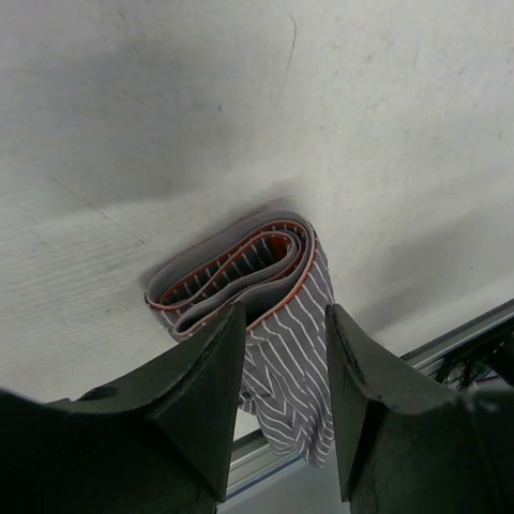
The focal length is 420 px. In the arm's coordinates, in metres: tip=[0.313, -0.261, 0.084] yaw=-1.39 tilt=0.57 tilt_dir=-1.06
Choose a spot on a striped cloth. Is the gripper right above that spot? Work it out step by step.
Striped cloth: pixel (266, 262)
Where the gripper would land: (215, 216)
Offset right in the image ≈ 0.018 m
Offset up in the image ≈ -0.028 m
Image right, in the arm's axes = (cos(yaw), sin(yaw)) = (cos(-1.39), sin(-1.39)) = (0.180, -0.984)
Image up, in the arm's axes = (-sin(yaw), cos(yaw)) = (0.984, 0.180)
Move = offset right · image right + offset up · image up = 0.018 · (0.180, -0.984) + (-0.028) · (0.984, 0.180) = (-0.024, -0.023) m
Goal = tip + move = (0.313, -0.261) + (-0.024, -0.023) = (0.289, -0.284) m
Distance to move = √((-0.024)² + (-0.023)²) = 0.033 m
Lined up (within 0.02 m)? 0.033 ≥ 0.02, so no
